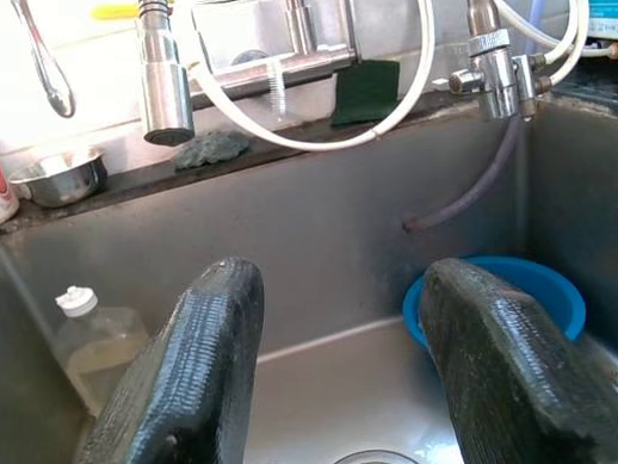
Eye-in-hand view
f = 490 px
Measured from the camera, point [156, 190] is 45.0 cm away.
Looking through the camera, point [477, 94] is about 31.0 cm away.
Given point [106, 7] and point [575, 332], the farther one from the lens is point [106, 7].
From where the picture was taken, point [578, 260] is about 45.7 cm away.
